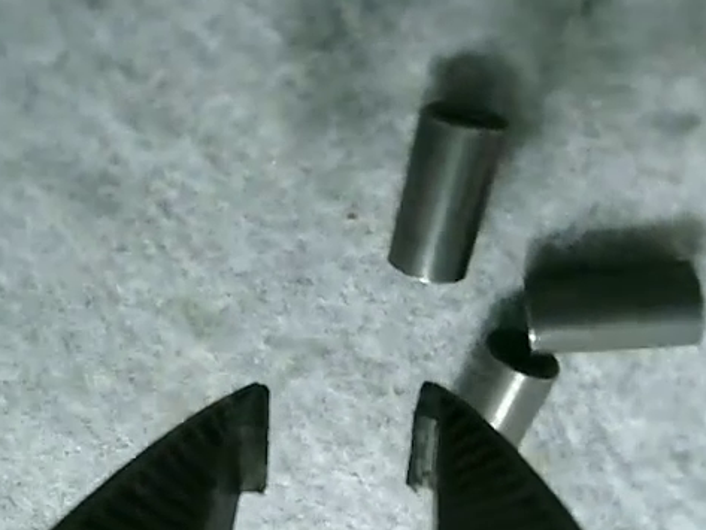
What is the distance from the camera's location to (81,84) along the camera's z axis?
5.82 inches

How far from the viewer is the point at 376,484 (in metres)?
0.185

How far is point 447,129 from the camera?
129 mm

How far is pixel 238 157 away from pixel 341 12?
38 millimetres

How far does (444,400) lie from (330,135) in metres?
0.062

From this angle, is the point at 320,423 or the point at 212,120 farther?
the point at 320,423

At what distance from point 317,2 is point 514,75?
0.042 meters

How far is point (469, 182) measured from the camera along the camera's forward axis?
13.2 centimetres

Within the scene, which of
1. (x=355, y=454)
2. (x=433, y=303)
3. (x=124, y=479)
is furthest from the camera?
(x=355, y=454)

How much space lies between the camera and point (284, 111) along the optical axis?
0.476 ft

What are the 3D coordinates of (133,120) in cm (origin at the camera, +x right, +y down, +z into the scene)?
(-4.9, -3.2, 15.0)

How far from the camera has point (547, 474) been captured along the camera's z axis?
0.579 feet

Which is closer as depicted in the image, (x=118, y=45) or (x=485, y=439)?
(x=485, y=439)

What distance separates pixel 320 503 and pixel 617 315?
0.330ft

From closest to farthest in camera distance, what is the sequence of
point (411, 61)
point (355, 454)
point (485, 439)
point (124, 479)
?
1. point (124, 479)
2. point (485, 439)
3. point (411, 61)
4. point (355, 454)

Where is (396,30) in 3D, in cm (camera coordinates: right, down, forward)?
(0.9, -4.7, 13.6)

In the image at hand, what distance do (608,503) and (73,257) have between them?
151 millimetres

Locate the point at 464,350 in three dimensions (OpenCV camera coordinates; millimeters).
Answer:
(27, 21, 164)

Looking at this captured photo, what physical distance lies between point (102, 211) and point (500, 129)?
0.094 metres

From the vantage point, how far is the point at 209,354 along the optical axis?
17.4cm

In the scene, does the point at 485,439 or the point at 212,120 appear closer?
the point at 485,439

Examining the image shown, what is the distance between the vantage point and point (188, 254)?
0.162 meters

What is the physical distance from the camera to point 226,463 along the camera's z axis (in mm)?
100
